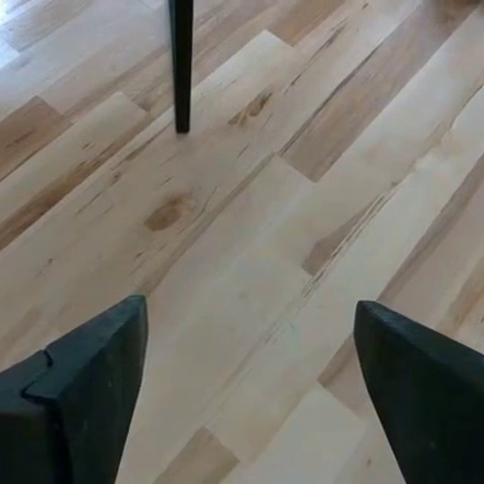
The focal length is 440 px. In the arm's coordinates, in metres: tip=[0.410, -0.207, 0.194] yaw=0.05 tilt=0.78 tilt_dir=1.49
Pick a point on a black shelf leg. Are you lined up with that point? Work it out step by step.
Black shelf leg: pixel (179, 67)
Spot straight below the gripper: (198, 395)
Gap right in the image ≈ -0.022 m
Gap up in the image ≈ 0.192 m
Image right, in the arm's axes = (cos(yaw), sin(yaw)) = (cos(0.05), sin(0.05)) = (0.999, 0.050)
Image up, in the arm's axes = (-sin(yaw), cos(yaw)) = (-0.050, 0.999)
Move = gap right × image right + gap up × image up = -0.022 × (0.999, 0.050) + 0.192 × (-0.050, 0.999) = (-0.032, 0.191) m
New position = tip + move = (0.410, -0.207) + (-0.032, 0.191) = (0.378, -0.016) m
Length of the move = √((-0.032)² + 0.191²) = 0.194 m
Lined up (within 0.02 m)? 0.194 ≥ 0.02, so no
